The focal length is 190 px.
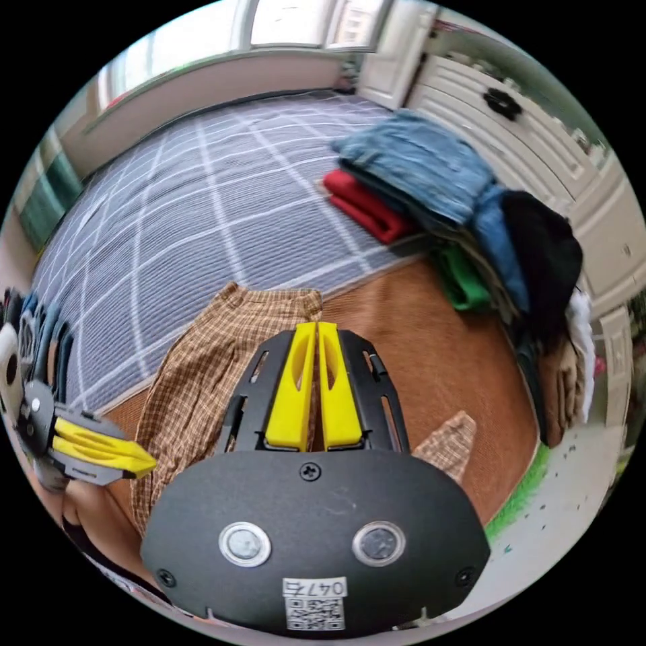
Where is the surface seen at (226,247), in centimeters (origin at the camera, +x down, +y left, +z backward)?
(-15.8, 19.2, -31.8)

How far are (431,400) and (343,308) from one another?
225 millimetres

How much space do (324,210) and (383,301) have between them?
0.795 ft

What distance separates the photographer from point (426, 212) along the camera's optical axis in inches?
10.84

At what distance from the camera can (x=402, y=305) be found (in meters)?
0.331

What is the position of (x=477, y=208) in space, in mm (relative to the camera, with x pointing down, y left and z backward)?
(-242, -302, -258)

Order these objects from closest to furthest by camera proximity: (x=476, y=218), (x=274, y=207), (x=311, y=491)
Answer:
(x=311, y=491)
(x=476, y=218)
(x=274, y=207)

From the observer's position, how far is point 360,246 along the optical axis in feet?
1.170

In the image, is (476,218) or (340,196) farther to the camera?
(340,196)

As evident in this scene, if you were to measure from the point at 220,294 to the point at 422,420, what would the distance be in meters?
0.403

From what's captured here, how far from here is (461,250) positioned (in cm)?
32.3

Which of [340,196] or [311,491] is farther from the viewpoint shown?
[340,196]

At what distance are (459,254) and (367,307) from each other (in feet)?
0.786

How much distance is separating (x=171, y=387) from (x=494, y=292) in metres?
0.649

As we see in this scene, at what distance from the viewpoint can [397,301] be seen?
0.332 m

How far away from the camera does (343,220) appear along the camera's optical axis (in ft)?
1.220

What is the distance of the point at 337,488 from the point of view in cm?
4.2

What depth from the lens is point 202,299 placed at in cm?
28.2

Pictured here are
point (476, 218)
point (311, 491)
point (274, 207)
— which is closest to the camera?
point (311, 491)

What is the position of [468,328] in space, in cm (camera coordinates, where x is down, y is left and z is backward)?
(-0.3, -30.3, -33.9)

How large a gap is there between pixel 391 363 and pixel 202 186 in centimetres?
62.6

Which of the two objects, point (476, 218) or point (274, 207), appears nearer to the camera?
point (476, 218)

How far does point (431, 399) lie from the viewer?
0.957 ft
